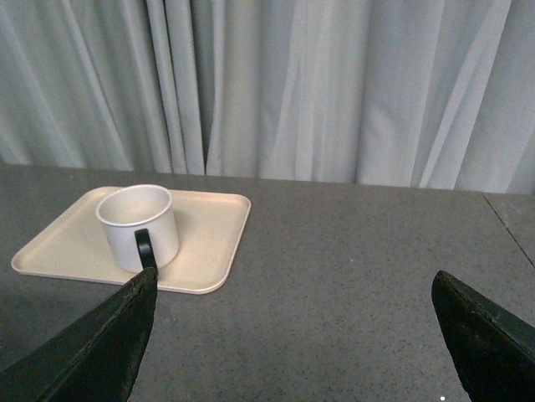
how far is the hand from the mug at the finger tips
33.5 centimeters
